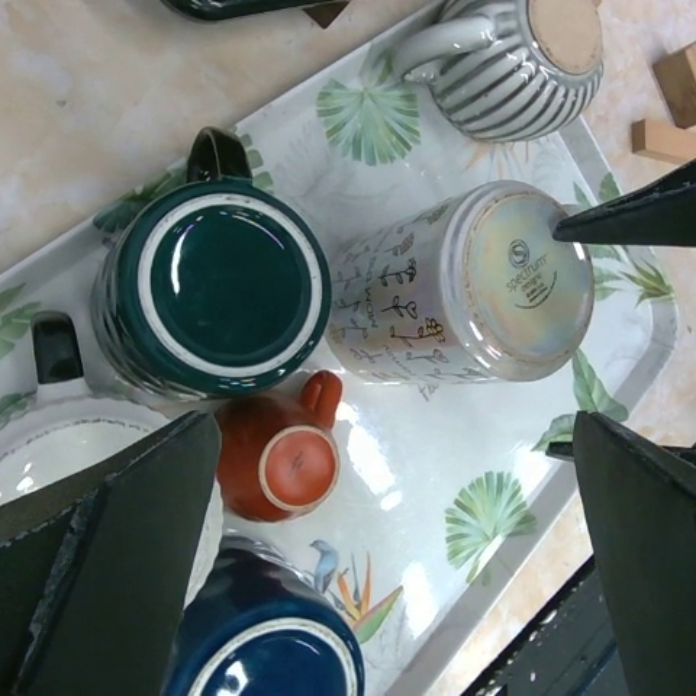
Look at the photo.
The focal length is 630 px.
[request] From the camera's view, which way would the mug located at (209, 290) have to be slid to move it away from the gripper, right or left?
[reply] Left
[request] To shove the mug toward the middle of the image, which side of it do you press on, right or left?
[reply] Left
